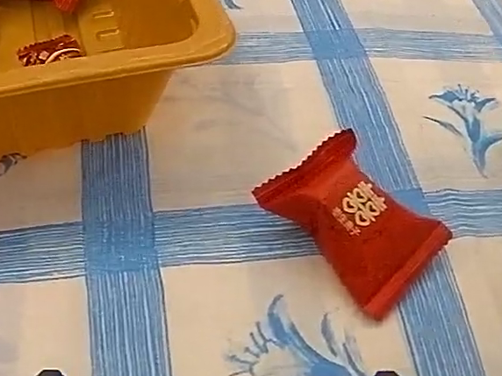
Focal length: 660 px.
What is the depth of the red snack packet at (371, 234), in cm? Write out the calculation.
Physical span ≈ 6.3 cm
Edges: (301, 163), (414, 278)
Span in the image = sqrt((414 - 301)^2 + (278 - 163)^2) = 161 px
Distance from the camera = focal length * physical span / span in the image = 660 * 6.3 / 161 = 25.8 cm
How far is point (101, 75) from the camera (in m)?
0.221
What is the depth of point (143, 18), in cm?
30.2
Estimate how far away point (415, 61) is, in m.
0.336
